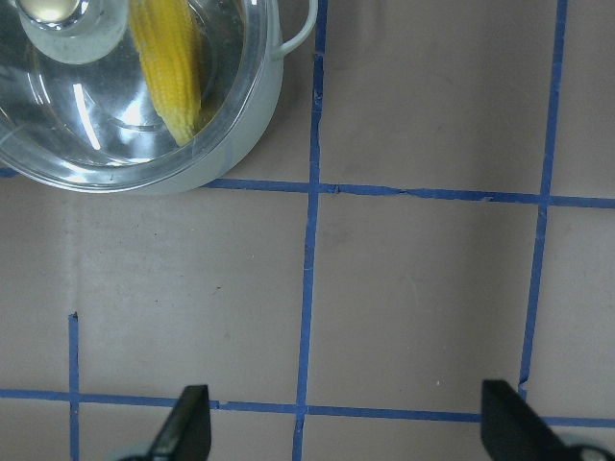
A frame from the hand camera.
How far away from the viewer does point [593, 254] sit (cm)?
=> 46.5 cm.
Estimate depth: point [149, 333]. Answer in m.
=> 0.476 m.
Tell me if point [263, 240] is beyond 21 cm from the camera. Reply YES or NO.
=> YES.
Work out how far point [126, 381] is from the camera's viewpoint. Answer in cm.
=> 48.1 cm.
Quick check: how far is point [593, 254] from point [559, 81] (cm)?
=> 18.2 cm.
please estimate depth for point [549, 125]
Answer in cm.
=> 45.2 cm.
